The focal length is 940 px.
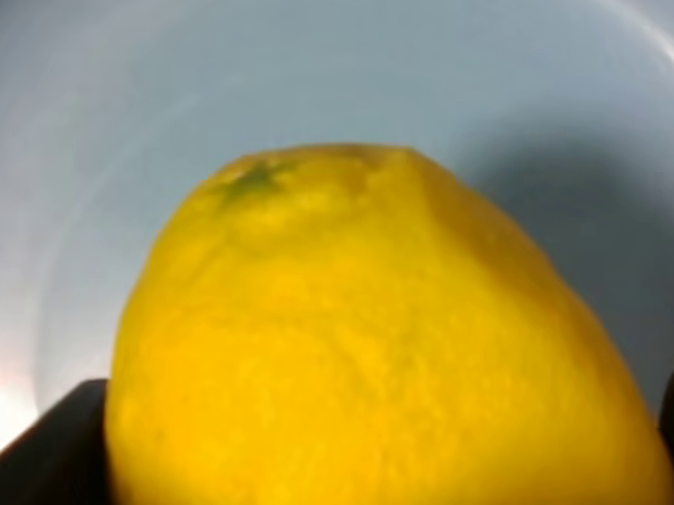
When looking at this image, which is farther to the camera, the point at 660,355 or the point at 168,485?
the point at 660,355

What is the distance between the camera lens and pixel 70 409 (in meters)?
0.10

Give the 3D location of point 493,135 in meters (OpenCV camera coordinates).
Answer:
(0.030, -0.022, 0.179)

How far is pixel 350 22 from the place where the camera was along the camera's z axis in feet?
0.60

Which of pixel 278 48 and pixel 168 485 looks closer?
pixel 168 485

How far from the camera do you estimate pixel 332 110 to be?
185 mm

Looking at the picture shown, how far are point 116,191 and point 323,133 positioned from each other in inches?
1.70

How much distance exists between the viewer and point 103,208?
191 millimetres

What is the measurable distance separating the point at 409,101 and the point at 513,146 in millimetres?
22

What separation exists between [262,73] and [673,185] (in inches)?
3.21

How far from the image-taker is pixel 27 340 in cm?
19.3

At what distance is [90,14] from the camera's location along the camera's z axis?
0.616 feet

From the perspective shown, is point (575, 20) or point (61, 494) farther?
point (575, 20)

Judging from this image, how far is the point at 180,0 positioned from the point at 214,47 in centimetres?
1.2

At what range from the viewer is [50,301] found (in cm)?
19.2

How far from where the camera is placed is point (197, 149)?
0.19 metres

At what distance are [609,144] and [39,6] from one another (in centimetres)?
11.4

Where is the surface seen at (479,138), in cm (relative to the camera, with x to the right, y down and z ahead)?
(2.7, -2.2, 18.0)

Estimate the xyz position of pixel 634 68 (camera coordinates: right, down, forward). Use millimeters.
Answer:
(55, -34, 173)

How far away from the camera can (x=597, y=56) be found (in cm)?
17.4
